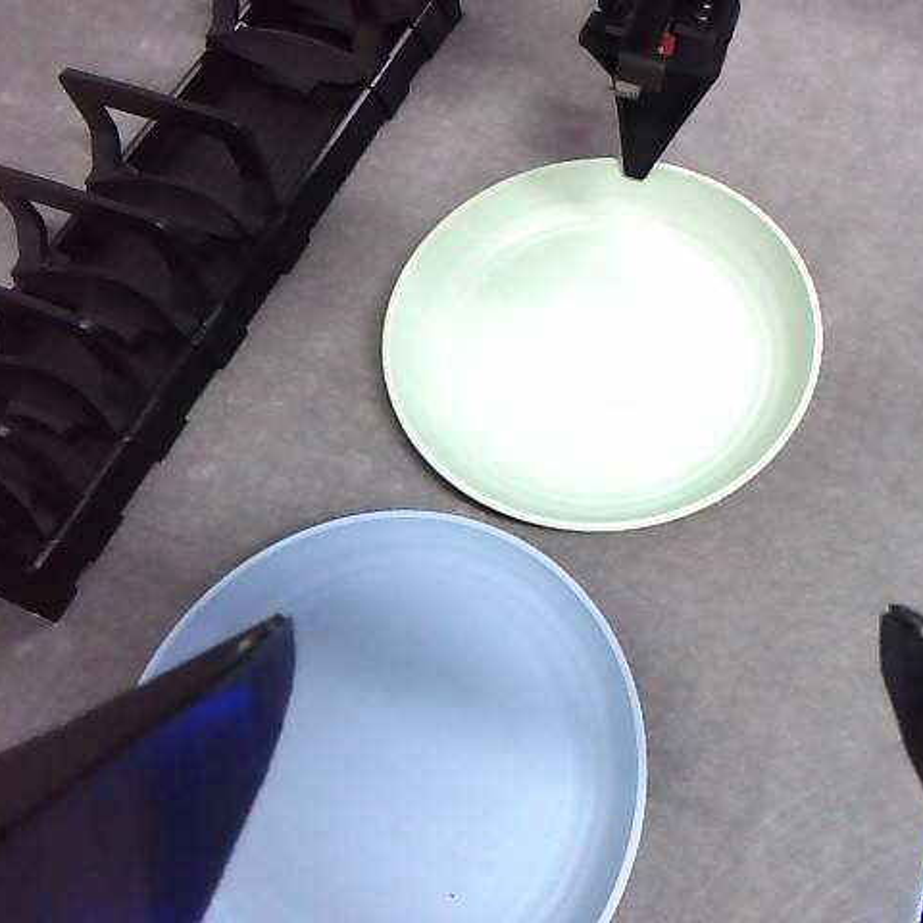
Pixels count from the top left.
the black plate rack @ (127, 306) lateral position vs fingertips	21.9cm left
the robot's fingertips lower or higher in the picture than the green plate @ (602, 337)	lower
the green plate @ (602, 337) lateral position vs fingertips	0.6cm right
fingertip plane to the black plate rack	30.2cm
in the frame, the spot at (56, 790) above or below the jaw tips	below
